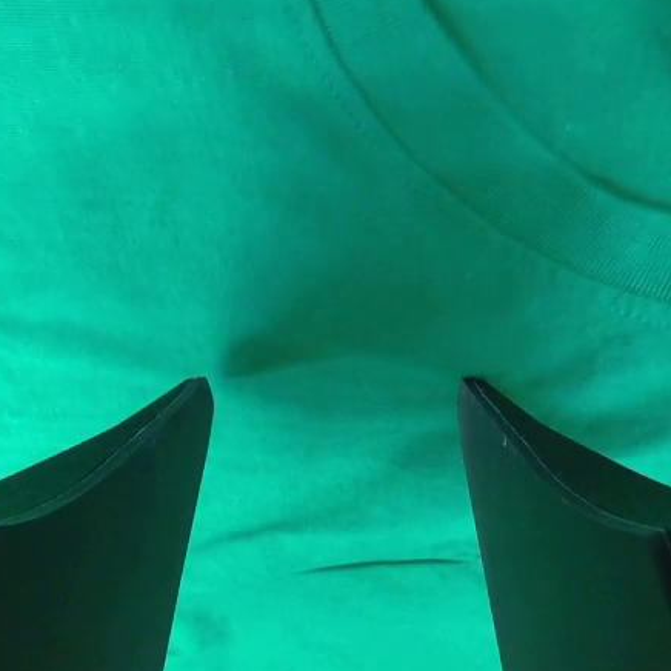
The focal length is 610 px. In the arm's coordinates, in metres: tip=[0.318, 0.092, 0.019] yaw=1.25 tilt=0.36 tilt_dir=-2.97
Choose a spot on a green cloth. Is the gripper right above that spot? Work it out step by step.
Green cloth: pixel (333, 179)
Where the gripper would land: (337, 375)
Gap right in the picture ≈ 0.000 m
Gap up in the picture ≈ 0.053 m
Picture right, in the arm's axes = (cos(yaw), sin(yaw)) = (cos(1.25), sin(1.25)) = (0.315, 0.949)
Picture up, in the arm's axes = (-sin(yaw), cos(yaw)) = (-0.949, 0.315)
Move = gap right × picture right + gap up × picture up = 0.000 × (0.315, 0.949) + 0.053 × (-0.949, 0.315) = (-0.050, 0.017) m
Target = tip + move = (0.318, 0.092) + (-0.050, 0.017) = (0.268, 0.109) m
Length of the move = √((-0.050)² + 0.017²) = 0.053 m
Lined up (within 0.02 m)? 0.053 ≥ 0.02, so no
